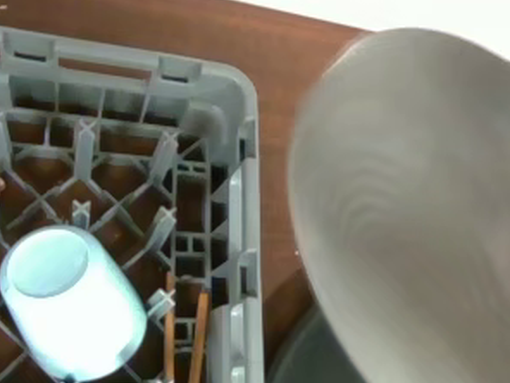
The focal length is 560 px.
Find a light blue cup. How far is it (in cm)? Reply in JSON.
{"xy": [71, 297], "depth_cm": 30.1}
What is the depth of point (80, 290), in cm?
30.2
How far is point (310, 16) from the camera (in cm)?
57.9
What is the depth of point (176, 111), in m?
0.434
